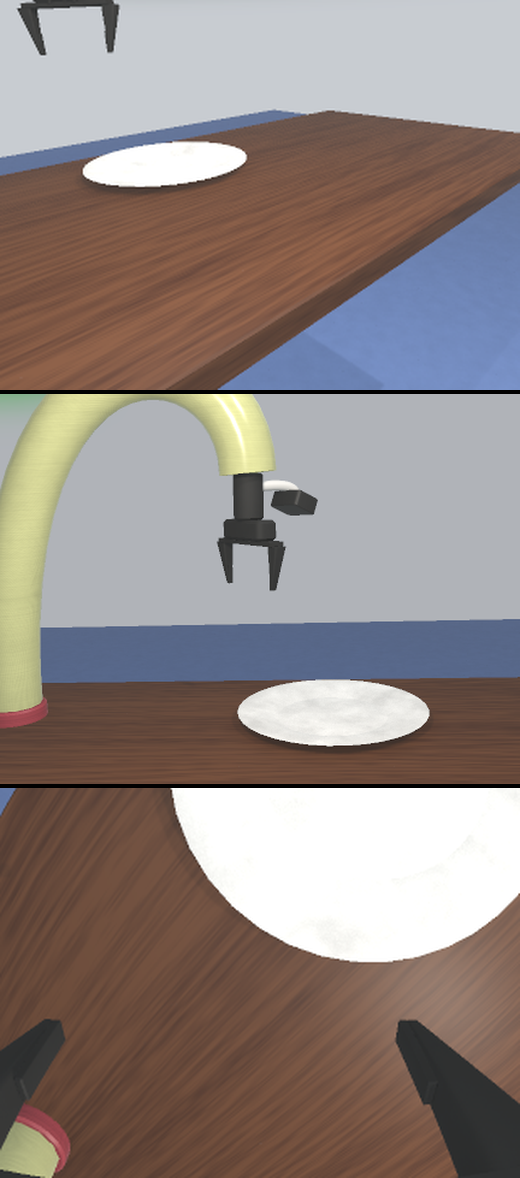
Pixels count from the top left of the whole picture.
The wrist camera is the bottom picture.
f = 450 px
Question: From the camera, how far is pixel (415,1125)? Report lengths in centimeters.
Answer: 39.4 cm

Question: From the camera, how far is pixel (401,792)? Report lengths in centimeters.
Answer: 25.1 cm

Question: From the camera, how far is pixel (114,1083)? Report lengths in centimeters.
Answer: 36.7 cm

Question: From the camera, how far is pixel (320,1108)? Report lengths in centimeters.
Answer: 37.9 cm

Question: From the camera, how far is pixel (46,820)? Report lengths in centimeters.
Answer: 26.2 cm

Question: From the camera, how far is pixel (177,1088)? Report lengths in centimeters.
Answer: 36.8 cm

